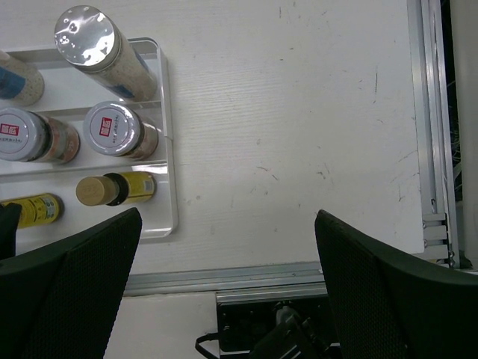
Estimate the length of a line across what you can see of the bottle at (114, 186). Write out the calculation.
Physical size ≈ 3.4 cm
Edge pixels: (114, 172), (116, 205)
Size in the image = √((116 − 114)² + (205 − 172)²) = 33 px
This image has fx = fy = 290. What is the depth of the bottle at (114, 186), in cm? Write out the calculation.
Depth = focal length × physical size ÷ size in the image = 290 × 3.4 ÷ 33 = 29.9 cm
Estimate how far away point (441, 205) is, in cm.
44.6
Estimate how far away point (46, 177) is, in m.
0.423
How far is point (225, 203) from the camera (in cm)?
42.9
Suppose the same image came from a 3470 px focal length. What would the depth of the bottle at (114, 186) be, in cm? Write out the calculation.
Depth = focal length × physical size ÷ size in the image = 3470 × 3.4 ÷ 33 = 357.5 cm
